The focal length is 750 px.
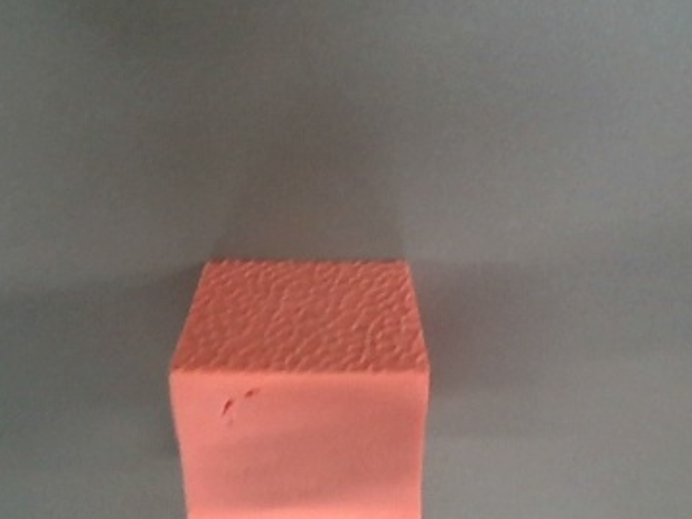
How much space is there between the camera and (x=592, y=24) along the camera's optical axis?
0.650ft

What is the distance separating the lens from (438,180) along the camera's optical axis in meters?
0.216

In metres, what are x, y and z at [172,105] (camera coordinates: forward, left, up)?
(0.205, 0.047, 0.042)

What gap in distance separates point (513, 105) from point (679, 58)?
45mm

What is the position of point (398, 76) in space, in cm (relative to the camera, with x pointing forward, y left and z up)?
(20.3, -1.4, 4.9)

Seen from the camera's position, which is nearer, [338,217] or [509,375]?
[338,217]

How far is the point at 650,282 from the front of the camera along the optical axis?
9.08 inches

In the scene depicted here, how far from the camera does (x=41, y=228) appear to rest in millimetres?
220

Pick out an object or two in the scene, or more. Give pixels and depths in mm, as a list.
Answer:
- orange block (303, 437): 182 mm

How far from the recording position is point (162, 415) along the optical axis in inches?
9.80

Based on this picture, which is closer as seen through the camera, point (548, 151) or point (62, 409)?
point (548, 151)

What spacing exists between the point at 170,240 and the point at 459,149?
3.48 inches

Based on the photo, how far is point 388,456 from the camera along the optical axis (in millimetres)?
184

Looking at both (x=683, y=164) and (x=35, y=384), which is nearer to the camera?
(x=683, y=164)

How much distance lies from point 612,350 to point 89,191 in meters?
0.169

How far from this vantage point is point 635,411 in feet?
0.824

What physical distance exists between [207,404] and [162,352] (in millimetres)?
67

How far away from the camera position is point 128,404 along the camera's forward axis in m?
0.247
